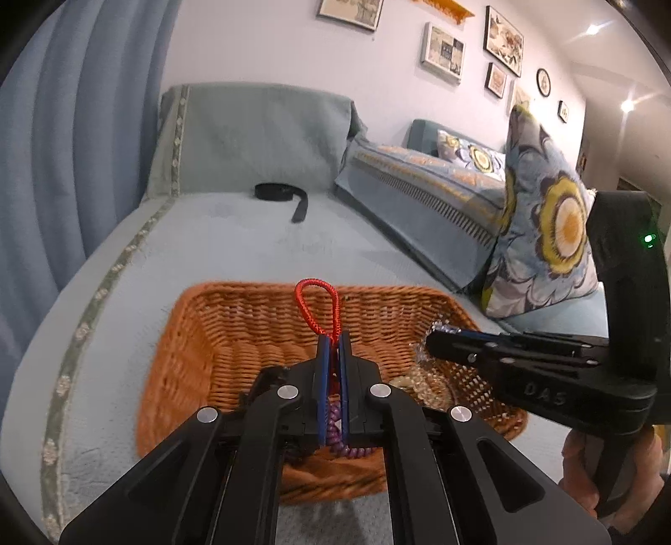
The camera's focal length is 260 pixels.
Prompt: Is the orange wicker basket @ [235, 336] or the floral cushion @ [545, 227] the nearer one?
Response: The orange wicker basket

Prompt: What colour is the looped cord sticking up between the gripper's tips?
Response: Red

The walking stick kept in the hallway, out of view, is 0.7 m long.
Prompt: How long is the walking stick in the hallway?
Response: The walking stick is 0.7 m long.

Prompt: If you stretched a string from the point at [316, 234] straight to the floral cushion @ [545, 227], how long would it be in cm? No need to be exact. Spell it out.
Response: Forty-six centimetres

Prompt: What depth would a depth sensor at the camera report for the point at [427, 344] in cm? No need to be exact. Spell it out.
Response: Sixteen centimetres

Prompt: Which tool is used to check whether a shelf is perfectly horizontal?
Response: A spirit level

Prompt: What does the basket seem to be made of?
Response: Woven wicker

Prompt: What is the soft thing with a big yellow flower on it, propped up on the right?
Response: A cushion

